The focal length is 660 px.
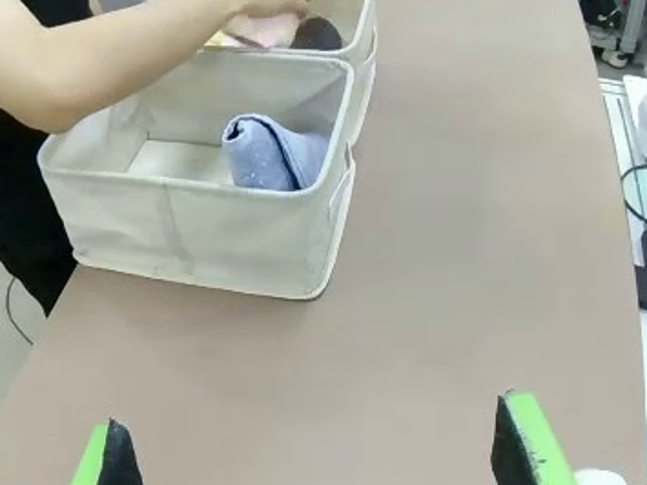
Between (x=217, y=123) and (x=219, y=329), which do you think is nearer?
(x=219, y=329)

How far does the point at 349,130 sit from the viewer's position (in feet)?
2.297

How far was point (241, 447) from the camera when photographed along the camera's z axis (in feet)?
1.789

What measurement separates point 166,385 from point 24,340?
1.265m

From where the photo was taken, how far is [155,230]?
0.610m

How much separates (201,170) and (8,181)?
253 mm

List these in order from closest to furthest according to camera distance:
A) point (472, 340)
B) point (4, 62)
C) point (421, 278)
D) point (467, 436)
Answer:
1. point (4, 62)
2. point (467, 436)
3. point (472, 340)
4. point (421, 278)

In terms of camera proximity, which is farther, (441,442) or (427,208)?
(427,208)

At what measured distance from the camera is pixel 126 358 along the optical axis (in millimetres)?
605

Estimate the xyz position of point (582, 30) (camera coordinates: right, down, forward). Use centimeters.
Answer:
(43.4, -34.5, 99.9)

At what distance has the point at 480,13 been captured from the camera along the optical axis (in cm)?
102.2

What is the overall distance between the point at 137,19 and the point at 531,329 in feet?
1.542

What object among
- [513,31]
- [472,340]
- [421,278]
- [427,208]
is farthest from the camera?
[513,31]

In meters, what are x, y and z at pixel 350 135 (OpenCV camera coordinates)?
(0.031, -0.115, 0.711)

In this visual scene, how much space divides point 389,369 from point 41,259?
0.535 metres

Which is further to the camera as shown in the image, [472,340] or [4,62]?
[472,340]

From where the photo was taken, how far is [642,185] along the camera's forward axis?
969mm

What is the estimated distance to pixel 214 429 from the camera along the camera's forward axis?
0.556 m

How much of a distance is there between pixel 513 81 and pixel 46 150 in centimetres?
63.1

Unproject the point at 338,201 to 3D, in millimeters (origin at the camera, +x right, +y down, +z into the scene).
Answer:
(15, -40, 645)

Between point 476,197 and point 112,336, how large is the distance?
425mm

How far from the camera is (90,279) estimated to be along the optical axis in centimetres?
66.6

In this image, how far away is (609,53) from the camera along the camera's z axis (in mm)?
2497
